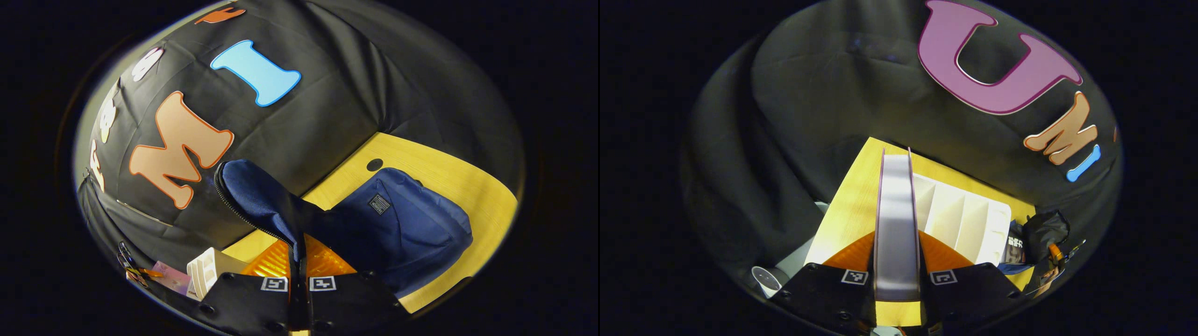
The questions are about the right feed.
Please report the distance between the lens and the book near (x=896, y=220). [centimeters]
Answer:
11.5
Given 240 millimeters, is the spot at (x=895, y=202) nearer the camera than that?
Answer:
Yes.
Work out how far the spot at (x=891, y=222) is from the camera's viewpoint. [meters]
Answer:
0.114
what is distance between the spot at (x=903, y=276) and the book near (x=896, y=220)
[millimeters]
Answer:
52
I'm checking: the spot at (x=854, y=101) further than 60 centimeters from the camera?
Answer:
No.
